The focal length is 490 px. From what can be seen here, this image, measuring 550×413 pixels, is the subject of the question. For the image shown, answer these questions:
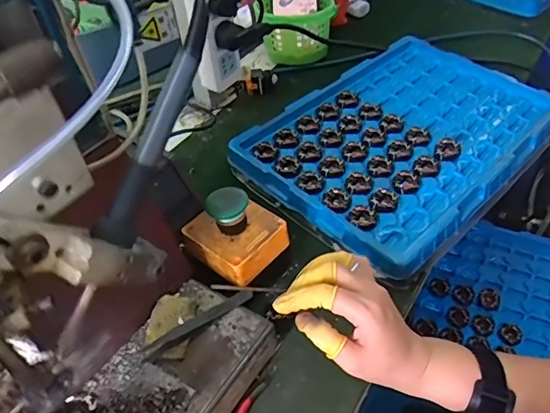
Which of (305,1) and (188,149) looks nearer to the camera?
(188,149)

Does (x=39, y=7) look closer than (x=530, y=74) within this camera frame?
Yes

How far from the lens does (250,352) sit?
0.41 metres

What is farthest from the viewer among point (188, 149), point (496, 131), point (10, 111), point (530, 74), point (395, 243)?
point (530, 74)

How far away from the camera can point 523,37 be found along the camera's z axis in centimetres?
79.9

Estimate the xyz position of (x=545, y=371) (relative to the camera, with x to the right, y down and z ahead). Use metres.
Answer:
(0.233, 0.142, 0.395)

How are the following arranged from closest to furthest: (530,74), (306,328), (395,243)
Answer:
(306,328), (395,243), (530,74)

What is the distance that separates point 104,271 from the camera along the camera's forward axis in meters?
0.26

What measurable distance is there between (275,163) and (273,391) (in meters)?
0.26

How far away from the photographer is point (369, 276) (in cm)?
42.0

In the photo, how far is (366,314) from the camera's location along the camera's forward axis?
15.01 inches

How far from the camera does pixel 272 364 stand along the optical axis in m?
0.45

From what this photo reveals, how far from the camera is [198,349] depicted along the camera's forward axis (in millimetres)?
408

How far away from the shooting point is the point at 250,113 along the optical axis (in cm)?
71.5

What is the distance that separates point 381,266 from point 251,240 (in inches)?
5.16

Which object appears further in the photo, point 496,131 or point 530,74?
point 530,74

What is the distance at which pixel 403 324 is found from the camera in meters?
0.41

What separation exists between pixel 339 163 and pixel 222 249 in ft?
0.63

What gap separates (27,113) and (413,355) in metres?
0.33

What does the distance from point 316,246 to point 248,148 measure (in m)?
0.15

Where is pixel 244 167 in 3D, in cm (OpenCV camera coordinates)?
(-3.4, -4.6, 58.7)

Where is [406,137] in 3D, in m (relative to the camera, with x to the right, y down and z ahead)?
(0.167, -0.088, 0.603)

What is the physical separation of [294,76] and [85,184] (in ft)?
1.78
